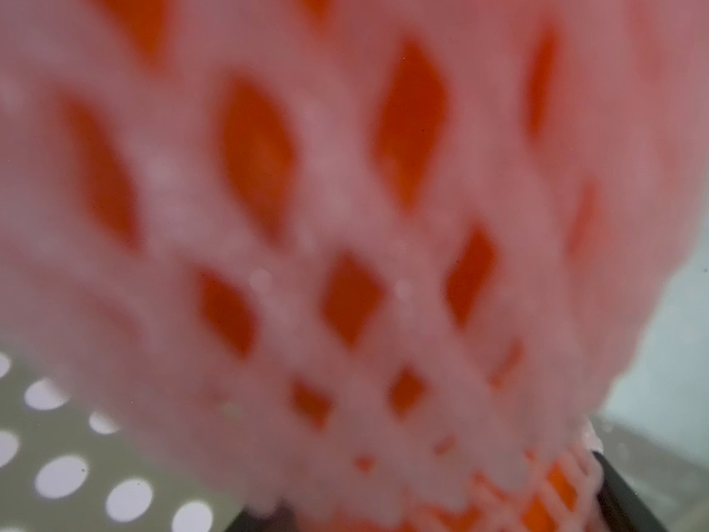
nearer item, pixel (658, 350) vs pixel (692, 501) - Pixel (658, 350).
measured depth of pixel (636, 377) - 11 cm.
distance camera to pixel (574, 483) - 6 cm.
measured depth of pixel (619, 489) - 7 cm.
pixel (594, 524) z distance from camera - 6 cm.
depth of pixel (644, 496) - 13 cm.
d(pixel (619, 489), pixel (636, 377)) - 5 cm.
